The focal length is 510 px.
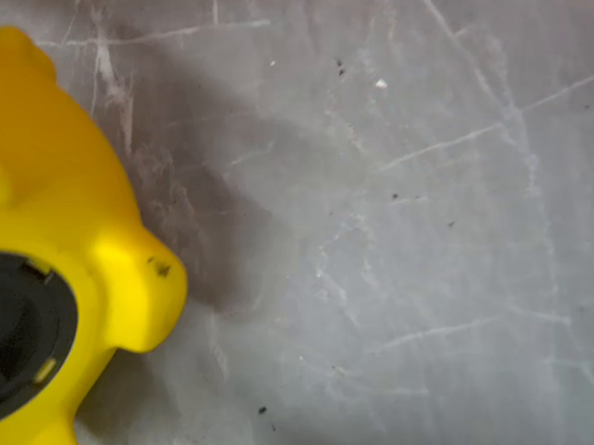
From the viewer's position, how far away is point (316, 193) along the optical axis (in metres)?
0.149

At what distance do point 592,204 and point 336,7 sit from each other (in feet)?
0.294

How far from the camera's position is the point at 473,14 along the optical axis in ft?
0.491

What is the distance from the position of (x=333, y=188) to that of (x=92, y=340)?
75 mm

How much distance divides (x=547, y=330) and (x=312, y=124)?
7.9 centimetres

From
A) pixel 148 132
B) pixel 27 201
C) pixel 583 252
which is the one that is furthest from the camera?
pixel 148 132

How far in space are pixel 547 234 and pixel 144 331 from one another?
9.6 centimetres

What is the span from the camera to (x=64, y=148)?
10.8cm

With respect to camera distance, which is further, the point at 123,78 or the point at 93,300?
the point at 123,78

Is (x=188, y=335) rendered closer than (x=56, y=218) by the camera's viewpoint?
No

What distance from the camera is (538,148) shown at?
13.4cm

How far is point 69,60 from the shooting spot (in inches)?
7.88

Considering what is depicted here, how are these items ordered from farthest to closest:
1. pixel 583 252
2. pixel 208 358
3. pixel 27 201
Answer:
pixel 208 358 → pixel 583 252 → pixel 27 201

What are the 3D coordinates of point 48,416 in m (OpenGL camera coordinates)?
(-0.061, -0.044, -0.118)

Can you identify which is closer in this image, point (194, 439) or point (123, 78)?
point (194, 439)

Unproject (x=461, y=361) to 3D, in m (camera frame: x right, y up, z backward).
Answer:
(0.037, -0.030, -0.125)

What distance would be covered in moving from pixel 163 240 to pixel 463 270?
89 millimetres

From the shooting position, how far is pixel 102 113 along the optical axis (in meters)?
0.186

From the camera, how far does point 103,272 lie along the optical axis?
0.110 m

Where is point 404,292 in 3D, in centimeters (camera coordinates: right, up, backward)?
(2.6, -1.7, -13.4)

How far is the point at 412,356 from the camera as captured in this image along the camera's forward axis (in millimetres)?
128

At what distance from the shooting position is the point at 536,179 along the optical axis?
0.132 meters

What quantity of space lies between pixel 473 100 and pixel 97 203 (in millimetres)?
99
